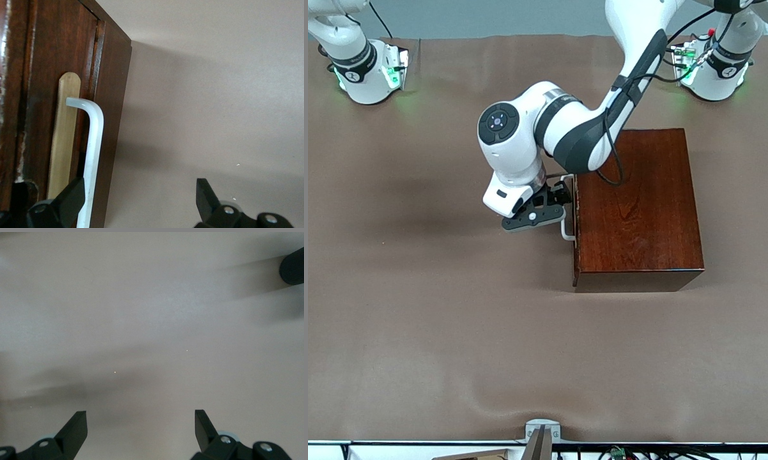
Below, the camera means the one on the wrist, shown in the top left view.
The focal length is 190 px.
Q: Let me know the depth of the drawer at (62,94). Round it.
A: about 15 cm
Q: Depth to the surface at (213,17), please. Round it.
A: about 28 cm
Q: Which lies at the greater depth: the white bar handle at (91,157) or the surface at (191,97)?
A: the surface at (191,97)
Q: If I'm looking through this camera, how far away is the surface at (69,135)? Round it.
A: about 17 cm
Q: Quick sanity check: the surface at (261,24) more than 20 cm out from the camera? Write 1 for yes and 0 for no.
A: 1
